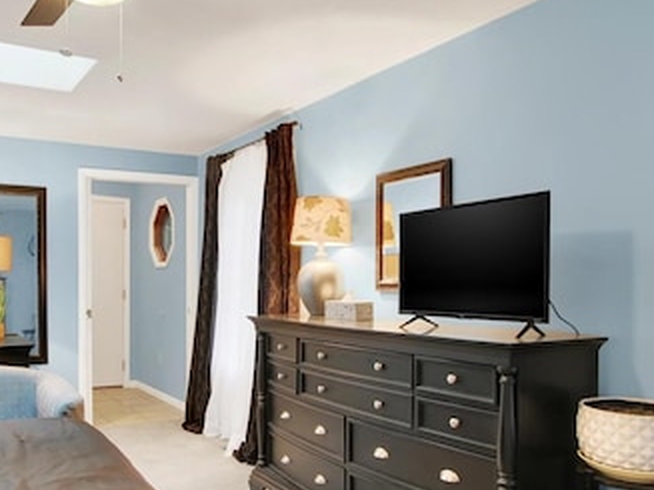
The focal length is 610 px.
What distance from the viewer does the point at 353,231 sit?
3.82 m

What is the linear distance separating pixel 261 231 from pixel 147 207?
2671 millimetres

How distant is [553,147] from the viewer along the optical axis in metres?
2.75

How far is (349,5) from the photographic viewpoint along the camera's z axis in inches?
108

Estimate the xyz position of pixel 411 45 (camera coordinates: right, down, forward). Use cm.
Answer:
(40, -100, 325)

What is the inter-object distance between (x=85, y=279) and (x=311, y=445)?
2790 mm

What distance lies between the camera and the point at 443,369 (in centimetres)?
247

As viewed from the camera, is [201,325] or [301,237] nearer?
[301,237]

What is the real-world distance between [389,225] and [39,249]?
9.95 ft

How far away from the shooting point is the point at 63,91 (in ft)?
12.2

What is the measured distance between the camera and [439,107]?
10.7 feet

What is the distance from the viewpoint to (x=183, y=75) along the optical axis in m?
3.49

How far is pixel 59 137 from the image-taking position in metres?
4.87

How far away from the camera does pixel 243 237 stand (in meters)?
4.77

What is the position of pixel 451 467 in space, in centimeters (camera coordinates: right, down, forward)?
(48, 88, 243)

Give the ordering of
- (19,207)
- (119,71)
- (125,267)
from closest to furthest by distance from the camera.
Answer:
1. (119,71)
2. (19,207)
3. (125,267)

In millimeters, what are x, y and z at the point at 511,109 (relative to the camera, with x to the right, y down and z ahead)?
(802, -599, 2918)

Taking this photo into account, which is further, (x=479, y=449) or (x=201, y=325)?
(x=201, y=325)

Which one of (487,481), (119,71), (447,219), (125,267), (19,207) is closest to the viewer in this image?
(487,481)

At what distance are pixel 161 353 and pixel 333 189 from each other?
3.33m

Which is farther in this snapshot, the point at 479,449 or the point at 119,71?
the point at 119,71

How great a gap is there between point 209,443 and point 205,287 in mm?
1320

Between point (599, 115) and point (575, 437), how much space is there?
126 centimetres
